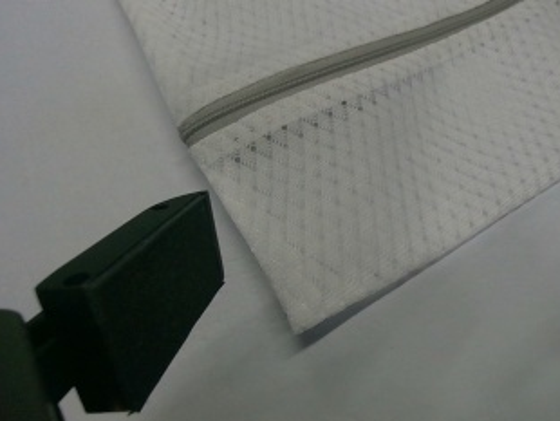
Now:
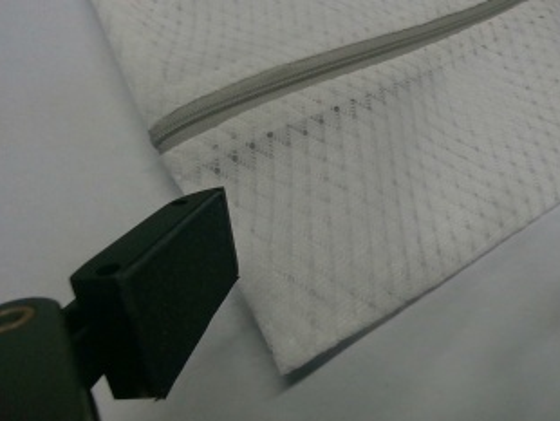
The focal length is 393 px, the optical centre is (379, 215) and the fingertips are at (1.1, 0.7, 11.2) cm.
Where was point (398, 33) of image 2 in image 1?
[401, 35]
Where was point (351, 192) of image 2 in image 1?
[357, 175]
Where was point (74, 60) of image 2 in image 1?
[114, 71]
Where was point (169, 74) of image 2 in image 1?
[195, 78]
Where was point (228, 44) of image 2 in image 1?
[247, 51]
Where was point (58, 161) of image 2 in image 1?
[100, 158]
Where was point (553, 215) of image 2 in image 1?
[549, 194]
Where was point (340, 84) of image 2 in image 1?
[347, 81]
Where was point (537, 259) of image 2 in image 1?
[533, 234]
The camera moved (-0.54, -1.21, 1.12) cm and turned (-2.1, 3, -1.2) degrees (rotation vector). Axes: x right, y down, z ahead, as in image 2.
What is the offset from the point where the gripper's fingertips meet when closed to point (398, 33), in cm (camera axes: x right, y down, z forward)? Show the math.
Match in image 1: (401, 35)
Lens distortion: small
With the camera's turn undone = (401, 35) rotated by (2.1, -3, 1.2) degrees = (385, 18)
Parallax in y = 18 - 33 = -15 px
Pixels from centre = 18 - 215 = -197 px
Depth = (focal length × move down - pixels from centre × move ahead) / parallax = (393 × (-1.21) - (-197) × 1.12) / (-15) = (-475.53 - (-220.64)) / (-15) = -254.89 / (-15) = 17.0 cm
Right of the camera = (x - centre x) × depth / focal length = (398 - 379) × 17.0 / 393 = 0.8 cm
Down from the camera = (y - centre y) × depth / focal length = (33 - 215) × 17.0 / 393 = -7.9 cm
From the fingertips = (right, down, depth) - fingertips = (0.8, -7.9, 17.0) - (1.1, 0.7, 11.2) = (-0.3, -8.6, 5.8) cm
Would the fingertips close on that exact spot? no
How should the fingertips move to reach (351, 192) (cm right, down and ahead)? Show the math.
Match in image 1: (357, 175)
Lens distortion: small
With the camera's turn undone = (357, 175) rotated by (2.1, -3, 1.2) degrees = (337, 160)
Parallax in y = 160 - 192 = -32 px
Pixels from centre = 160 - 215 = -55 px
Depth = (focal length × move down - pixels from centre × move ahead) / parallax = (393 × (-1.21) - (-55) × 1.12) / (-32) = (-475.53 - (-61.6)) / (-32) = -413.93 / (-32) = 12.9 cm
Right of the camera = (x - centre x) × depth / focal length = (351 - 379) × 12.9 / 393 = -0.9 cm
Down from the camera = (y - centre y) × depth / focal length = (192 - 215) × 12.9 / 393 = -0.8 cm
From the fingertips = (right, down, depth) - fingertips = (-0.9, -0.8, 12.9) - (1.1, 0.7, 11.2) = (-2.0, -1.5, 1.7) cm
Would the fingertips close on that exact spot? no
